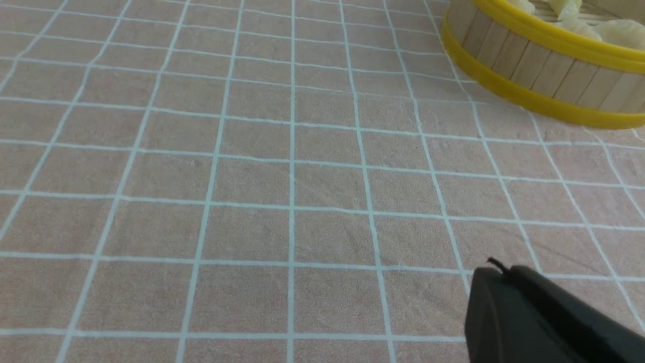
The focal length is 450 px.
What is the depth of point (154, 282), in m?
0.223
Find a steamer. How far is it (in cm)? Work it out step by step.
Location: (529, 66)
Endpoints: (530, 110), (560, 27)
Span in pixels = sqrt((560 - 530)^2 + (110 - 27)^2) = 88 px
Actual span: about 6.7 cm
Depth = focal length * actual span / span in pixels = 450 * 6.7 / 88 = 34.3 cm
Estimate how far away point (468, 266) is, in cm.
25.7
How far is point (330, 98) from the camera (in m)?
0.346
